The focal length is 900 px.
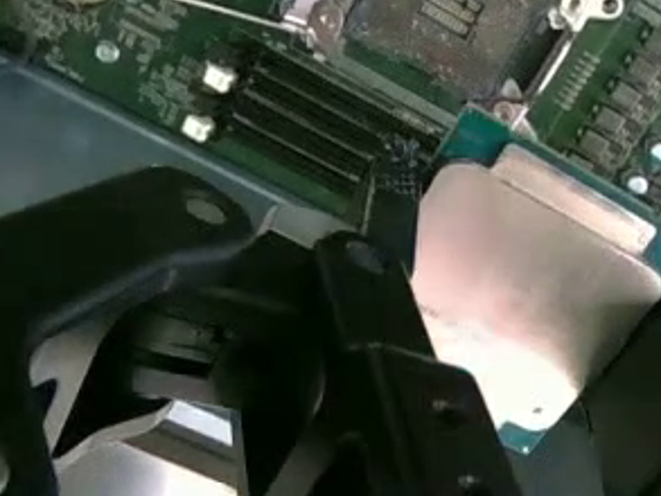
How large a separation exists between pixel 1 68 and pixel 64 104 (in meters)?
0.024

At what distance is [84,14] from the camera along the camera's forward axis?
33.5 cm

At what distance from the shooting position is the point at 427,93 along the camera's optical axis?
328 mm

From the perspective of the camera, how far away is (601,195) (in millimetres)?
136

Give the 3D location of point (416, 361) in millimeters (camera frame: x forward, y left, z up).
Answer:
(91, -9, -12)

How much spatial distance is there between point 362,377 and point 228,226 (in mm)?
29

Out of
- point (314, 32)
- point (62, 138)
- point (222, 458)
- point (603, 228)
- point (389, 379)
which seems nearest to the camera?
point (389, 379)

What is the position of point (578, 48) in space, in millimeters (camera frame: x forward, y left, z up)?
(314, -87, 70)

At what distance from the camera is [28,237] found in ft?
0.307

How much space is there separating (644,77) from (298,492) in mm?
258

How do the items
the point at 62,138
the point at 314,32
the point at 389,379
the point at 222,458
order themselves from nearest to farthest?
1. the point at 389,379
2. the point at 314,32
3. the point at 62,138
4. the point at 222,458

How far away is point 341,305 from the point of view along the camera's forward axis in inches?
3.91

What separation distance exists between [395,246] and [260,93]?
0.225 metres

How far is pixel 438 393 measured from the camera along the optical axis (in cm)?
8.8

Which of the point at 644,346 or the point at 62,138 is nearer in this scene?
the point at 644,346

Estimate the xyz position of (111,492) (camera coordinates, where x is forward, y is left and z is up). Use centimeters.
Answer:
(40.5, 9.6, -10.9)

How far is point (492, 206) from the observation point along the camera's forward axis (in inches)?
5.35

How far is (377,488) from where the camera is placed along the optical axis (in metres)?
0.079

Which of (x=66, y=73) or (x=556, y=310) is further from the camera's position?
(x=66, y=73)

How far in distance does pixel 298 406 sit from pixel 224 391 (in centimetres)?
1.0

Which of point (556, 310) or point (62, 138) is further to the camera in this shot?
point (62, 138)

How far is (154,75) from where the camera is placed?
34.1 centimetres

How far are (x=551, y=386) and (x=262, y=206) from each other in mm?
213
